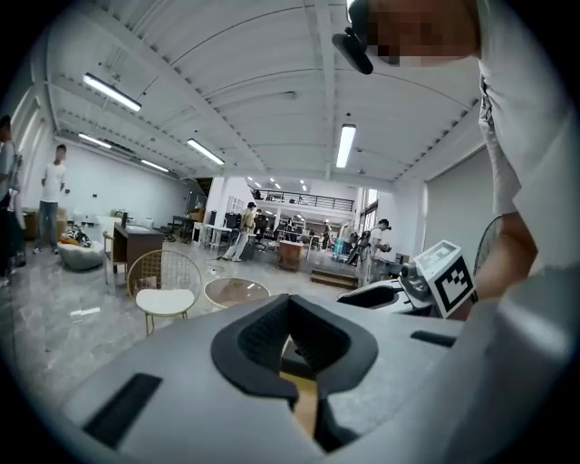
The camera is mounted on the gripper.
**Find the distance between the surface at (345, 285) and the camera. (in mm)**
About 3127 mm from the camera.

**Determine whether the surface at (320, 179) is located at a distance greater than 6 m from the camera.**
No.

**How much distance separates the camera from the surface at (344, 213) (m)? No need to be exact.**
5.14 m.

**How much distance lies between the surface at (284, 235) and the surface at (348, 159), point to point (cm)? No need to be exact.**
They're about 298 cm apart.

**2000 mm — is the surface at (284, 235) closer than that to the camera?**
No.

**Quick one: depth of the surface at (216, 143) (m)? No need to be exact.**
Looks like 3.06 m.

